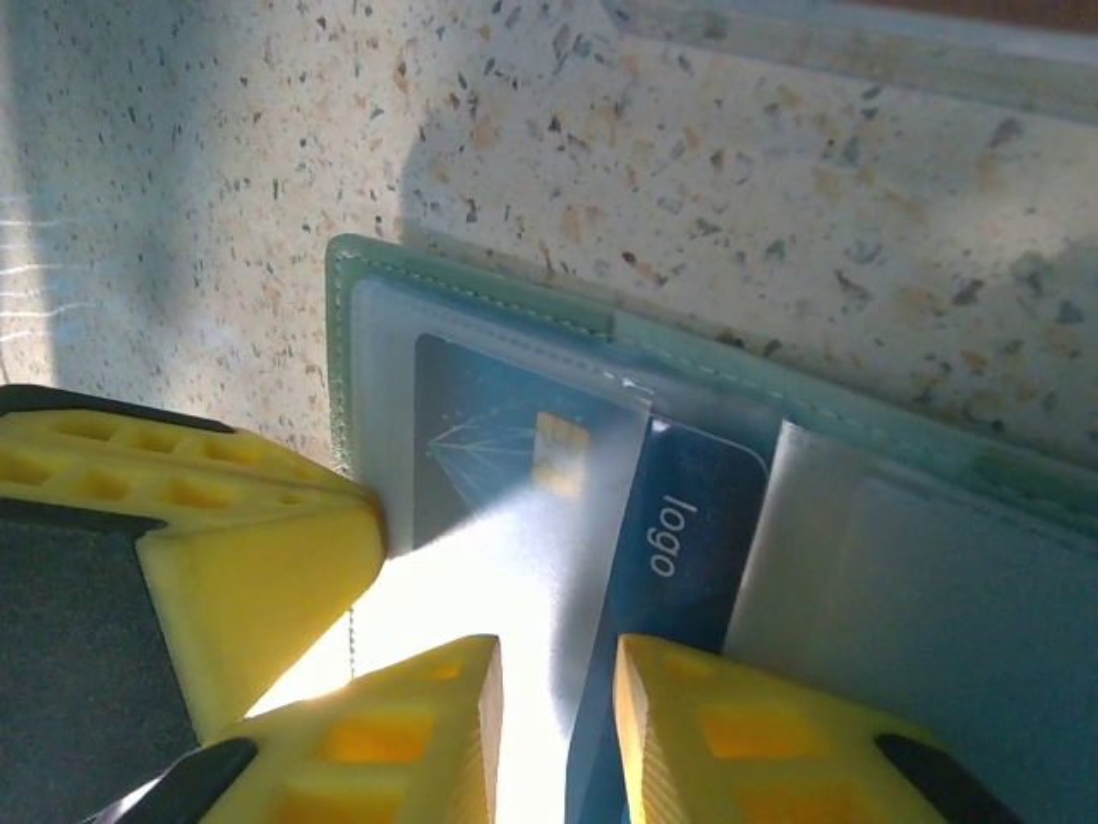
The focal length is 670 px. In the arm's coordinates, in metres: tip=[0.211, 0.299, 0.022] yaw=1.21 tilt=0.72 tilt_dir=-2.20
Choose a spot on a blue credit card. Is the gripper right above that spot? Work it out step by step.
Blue credit card: pixel (687, 533)
Where the gripper would land: (586, 650)
Error right in the picture ≈ 0.016 m
Error up in the picture ≈ 0.023 m
Picture right, in the arm's axes = (cos(yaw), sin(yaw)) = (cos(1.21), sin(1.21)) = (0.353, 0.936)
Picture up, in the arm's axes = (-sin(yaw), cos(yaw)) = (-0.936, 0.353)
Move = error right * picture right + error up * picture up = 0.016 * (0.353, 0.936) + 0.023 * (-0.936, 0.353) = (-0.016, 0.023) m
Target = tip + move = (0.211, 0.299) + (-0.016, 0.023) = (0.195, 0.322) m
Length of the move = sqrt((-0.016)^2 + 0.023^2) = 0.028 m
Lined up (within 0.02 m)? 0.028 >= 0.02, so no
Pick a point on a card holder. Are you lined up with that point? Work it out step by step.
Card holder: pixel (369, 309)
Where the gripper would land: (586, 650)
Error right in the picture ≈ -0.042 m
Error up in the picture ≈ 0.046 m
Picture right, in the arm's axes = (cos(yaw), sin(yaw)) = (cos(1.21), sin(1.21)) = (0.353, 0.936)
Picture up, in the arm's axes = (-sin(yaw), cos(yaw)) = (-0.936, 0.353)
Move = error right * picture right + error up * picture up = -0.042 * (0.353, 0.936) + 0.046 * (-0.936, 0.353) = (-0.058, -0.023) m
Target = tip + move = (0.211, 0.299) + (-0.058, -0.023) = (0.153, 0.276) m
Length of the move = sqrt((-0.058)^2 + (-0.023)^2) = 0.062 m
Lined up (within 0.02 m)? 0.062 >= 0.02, so no
